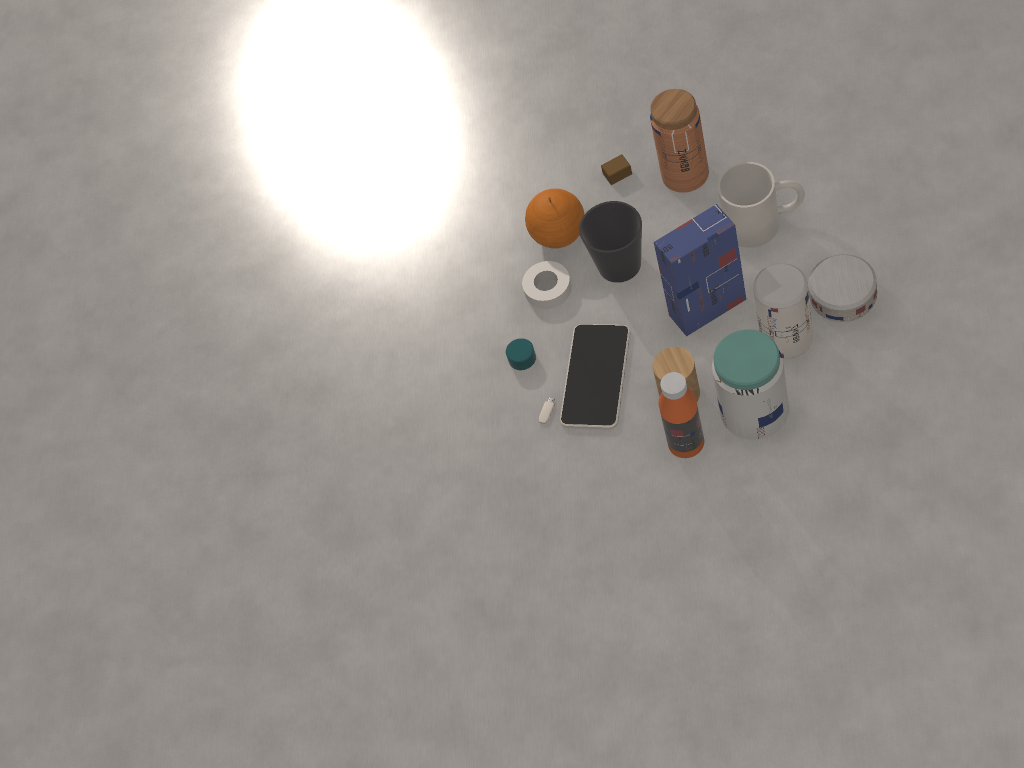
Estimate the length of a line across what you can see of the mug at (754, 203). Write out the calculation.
True span ≈ 9.8 cm
Endpoints: (721, 176), (779, 223)
Apparent span = √((779 − 721)² + (223 − 176)²) = 75 px
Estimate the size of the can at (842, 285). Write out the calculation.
True span ≈ 8.9 cm
Endpoints: (842, 254), (842, 321)
Apparent span = 321 − 254 = 67 px
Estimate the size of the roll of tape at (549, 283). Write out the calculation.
True span ≈ 6.1 cm
Endpoints: (524, 292), (569, 277)
Apparent span = √((569 − 524)² + (292 − 277)²) = 47 px
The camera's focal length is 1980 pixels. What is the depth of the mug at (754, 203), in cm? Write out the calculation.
Distance = focal length × true span / apparent span = 1980 × 9.8 / 75 = 258.7 cm
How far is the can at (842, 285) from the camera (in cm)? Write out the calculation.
Distance = focal length × true span / apparent span = 1980 × 8.9 / 67 = 263.0 cm
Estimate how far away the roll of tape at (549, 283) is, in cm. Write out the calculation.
Distance = focal length × true span / apparent span = 1980 × 6.1 / 47 = 257.0 cm
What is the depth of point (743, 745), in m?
2.23
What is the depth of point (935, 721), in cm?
220.4
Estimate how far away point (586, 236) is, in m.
2.56
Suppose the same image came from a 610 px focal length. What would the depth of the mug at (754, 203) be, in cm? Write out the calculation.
Distance = focal length × true span / apparent span = 610 × 9.8 / 75 = 79.7 cm
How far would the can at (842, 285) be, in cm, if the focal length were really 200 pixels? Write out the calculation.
Distance = focal length × true span / apparent span = 200 × 8.9 / 67 = 26.6 cm
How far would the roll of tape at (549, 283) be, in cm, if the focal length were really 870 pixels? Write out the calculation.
Distance = focal length × true span / apparent span = 870 × 6.1 / 47 = 112.9 cm
